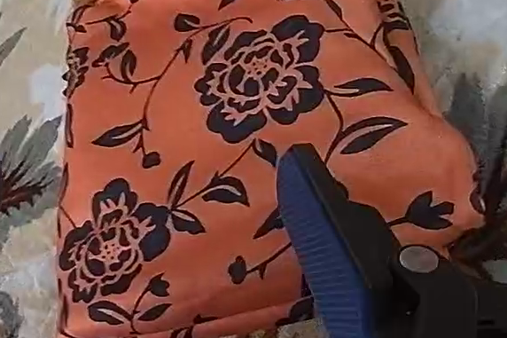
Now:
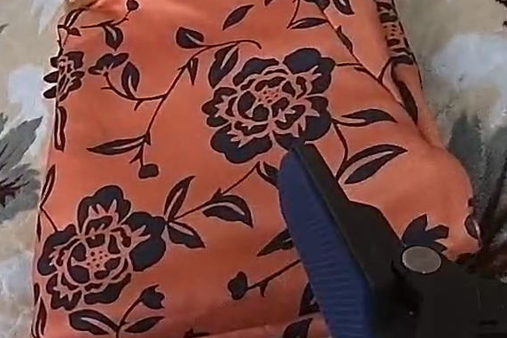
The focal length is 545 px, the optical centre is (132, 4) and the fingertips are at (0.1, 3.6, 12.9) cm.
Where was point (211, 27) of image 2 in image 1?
[207, 9]
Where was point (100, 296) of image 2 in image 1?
[114, 287]
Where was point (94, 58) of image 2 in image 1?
[97, 52]
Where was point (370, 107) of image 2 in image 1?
[363, 76]
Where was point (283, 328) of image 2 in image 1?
[288, 308]
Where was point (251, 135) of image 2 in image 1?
[245, 112]
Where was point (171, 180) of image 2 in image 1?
[172, 168]
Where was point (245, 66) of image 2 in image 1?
[236, 40]
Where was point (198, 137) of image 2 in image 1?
[194, 118]
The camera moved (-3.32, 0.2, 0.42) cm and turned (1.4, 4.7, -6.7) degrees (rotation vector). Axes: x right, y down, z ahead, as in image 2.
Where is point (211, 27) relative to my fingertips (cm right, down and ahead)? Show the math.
Same point in image 1: (207, 9)
Lens distortion: small
With the camera's turn undone = (207, 9) rotated by (-1.4, -4.7, 6.7) degrees = (160, 28)
Shift in x = 160 - 211 = -51 px
Pixels from centre = 160 - 132 = 28 px
Depth = (focal length · move right - pixels from centre · move ahead) / shift = (545 · (-3.32) - 28 · 0.42) / (-51) = (-1809.4 - 11.76) / (-51) = -1821.16 / (-51) = 35.7 cm
Right of the camera = (x - centre x) · depth / focal length = (211 - 132) · 35.7 / 545 = 5.2 cm
Down from the camera = (y - centre y) · depth / focal length = (27 - 4) · 35.7 / 545 = 1.5 cm
Offset = (right, down, depth) - fingertips = (5.2, 1.5, 35.7) - (0.1, 3.6, 12.9) = (5.1, -2.1, 22.8) cm
Between the fingers? no
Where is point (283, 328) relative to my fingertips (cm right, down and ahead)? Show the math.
Same point in image 1: (288, 308)
Lens distortion: too large to triangulate
Estimated depth ≈ 21.3 cm
Right of the camera ≈ 7.0 cm
Down from the camera ≈ 15.0 cm
Offset = (right, down, depth) - fingertips = (7.0, 15.0, 21.3) - (0.1, 3.6, 12.9) = (6.9, 11.4, 8.4) cm
Between the fingers? no
